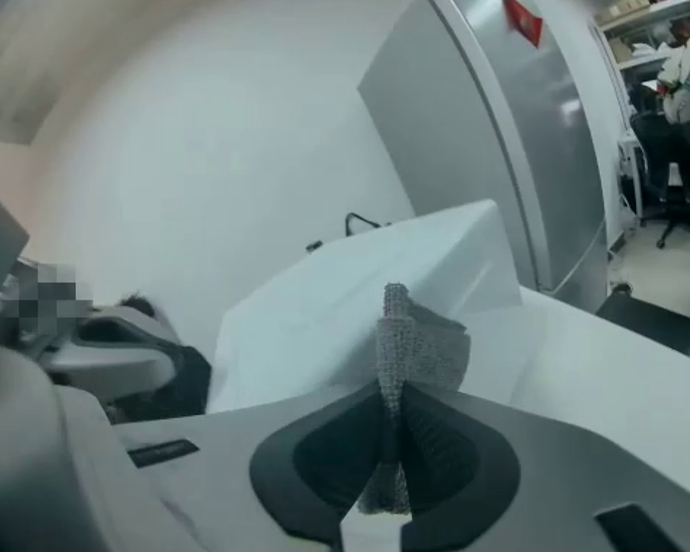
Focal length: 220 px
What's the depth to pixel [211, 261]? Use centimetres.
108.2

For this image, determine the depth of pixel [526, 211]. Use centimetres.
44.5

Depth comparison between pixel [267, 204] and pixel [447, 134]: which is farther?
pixel [267, 204]

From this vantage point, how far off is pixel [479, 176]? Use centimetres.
53.4

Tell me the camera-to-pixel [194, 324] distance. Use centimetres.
114.8

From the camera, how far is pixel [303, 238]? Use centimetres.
110.6

